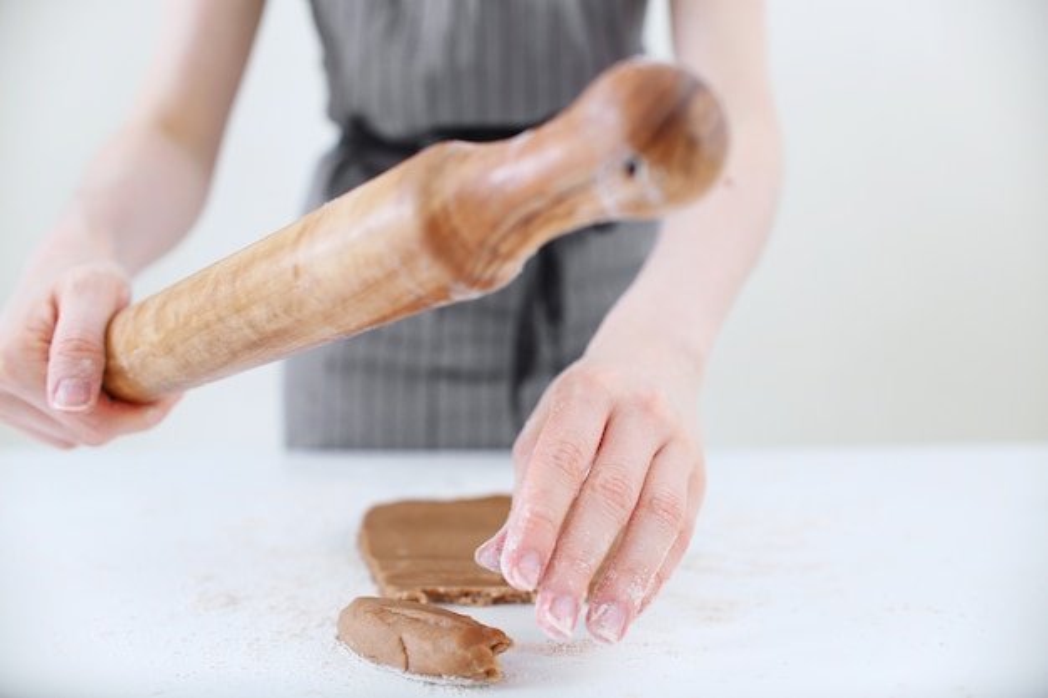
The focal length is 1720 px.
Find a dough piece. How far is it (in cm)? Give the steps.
Pixel: (436, 551)
Edge pixels: (360, 538), (533, 591)
Apparent size = sqrt((533 - 360)**2 + (591 - 538)**2) = 181 px
Actual size ~ 10.1 cm
Depth = focal length * actual size / apparent size = 1720 * 10.1 / 181 = 96.0 cm
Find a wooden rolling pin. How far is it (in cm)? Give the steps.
Pixel: (426, 235)
Edge pixels: (104, 380), (717, 109)
Apparent size = sqrt((717 - 104)**2 + (380 - 109)**2) = 670 px
Actual size ~ 26.2 cm
Depth = focal length * actual size / apparent size = 1720 * 26.2 / 670 = 67.3 cm
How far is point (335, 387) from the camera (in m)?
1.308
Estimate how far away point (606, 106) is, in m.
0.635
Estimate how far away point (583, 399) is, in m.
0.848
